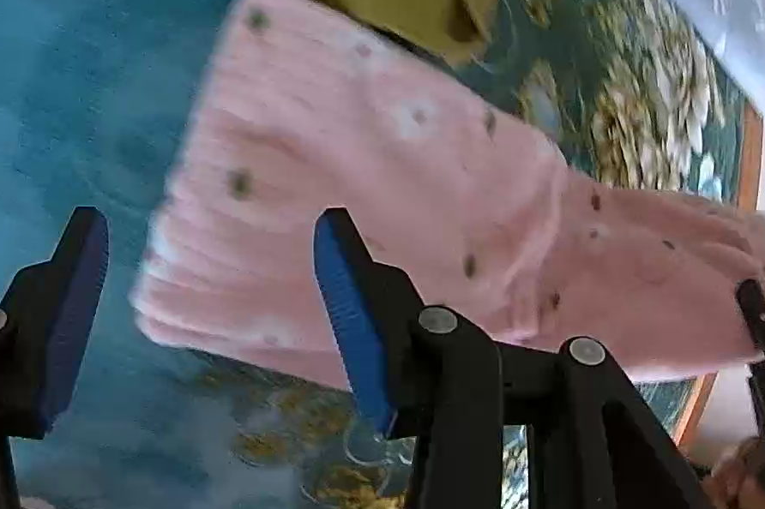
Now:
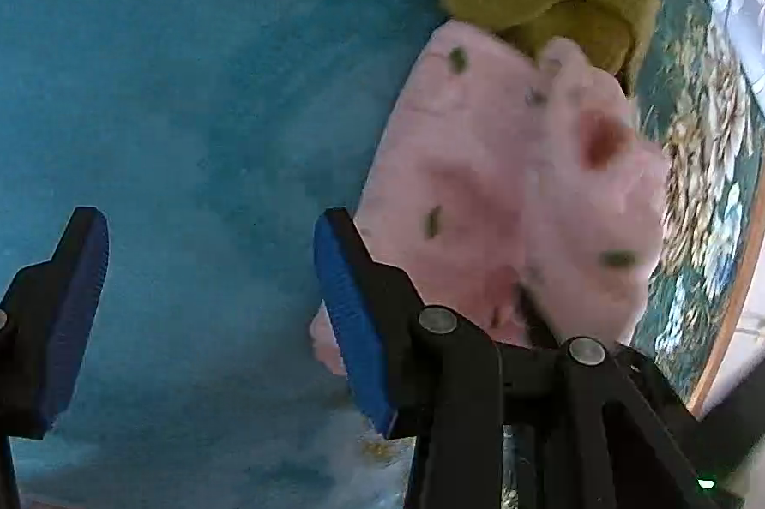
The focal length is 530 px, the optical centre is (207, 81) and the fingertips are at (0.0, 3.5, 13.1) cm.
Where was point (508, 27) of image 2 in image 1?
out of view
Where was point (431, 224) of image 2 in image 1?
[239, 187]
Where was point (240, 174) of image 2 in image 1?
[58, 146]
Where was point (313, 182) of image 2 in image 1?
[132, 152]
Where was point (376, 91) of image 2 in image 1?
[192, 64]
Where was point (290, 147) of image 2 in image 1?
[106, 121]
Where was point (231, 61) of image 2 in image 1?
[43, 44]
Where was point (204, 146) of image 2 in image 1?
[23, 122]
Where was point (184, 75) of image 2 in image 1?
[1, 59]
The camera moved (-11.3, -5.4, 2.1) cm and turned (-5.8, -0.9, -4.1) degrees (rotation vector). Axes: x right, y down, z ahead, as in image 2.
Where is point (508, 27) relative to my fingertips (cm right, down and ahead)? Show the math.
In image 1: out of view, so can't triangulate
Depth: about 28.9 cm
Right of the camera: about 18.7 cm
Down from the camera: about -3.3 cm
From the fingertips = (right, down, depth) - fingertips = (18.7, -3.3, 28.9) - (0.0, 3.5, 13.1) = (18.7, -6.8, 15.8) cm
Between the fingers? no
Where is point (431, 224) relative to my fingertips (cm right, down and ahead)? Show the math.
In image 1: (239, 187)
Lens distortion: too large to triangulate
Depth: about 26.5 cm
Right of the camera: about 12.3 cm
Down from the camera: about 7.9 cm
From the fingertips = (right, down, depth) - fingertips = (12.3, 7.9, 26.5) - (0.0, 3.5, 13.1) = (12.3, 4.4, 13.4) cm
Between the fingers? no
